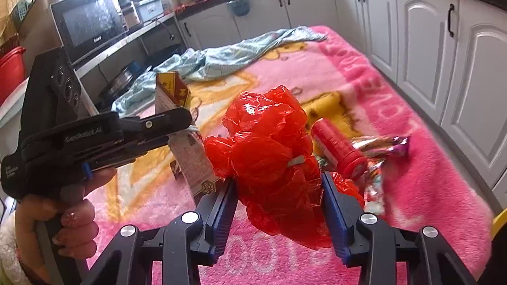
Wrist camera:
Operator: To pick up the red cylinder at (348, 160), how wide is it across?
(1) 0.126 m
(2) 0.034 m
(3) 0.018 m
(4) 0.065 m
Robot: 2
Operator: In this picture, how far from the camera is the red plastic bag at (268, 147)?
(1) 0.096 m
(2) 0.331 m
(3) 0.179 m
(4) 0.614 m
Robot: 1
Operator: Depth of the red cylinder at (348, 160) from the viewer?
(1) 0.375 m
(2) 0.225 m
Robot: 2
